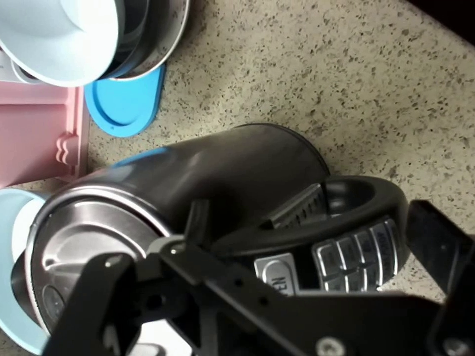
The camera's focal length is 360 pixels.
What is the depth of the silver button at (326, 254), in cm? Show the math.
Actual size ≈ 1.5 cm
Edge pixels: (322, 242), (333, 274)
Size in the image = √((333 - 322)² + (274 - 242)²) = 34 px
Distance = focal length × actual size / size in the image = 360 × 1.5 / 34 = 15.9 cm
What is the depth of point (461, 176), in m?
0.324
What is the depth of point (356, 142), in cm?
35.3
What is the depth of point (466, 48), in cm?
30.6
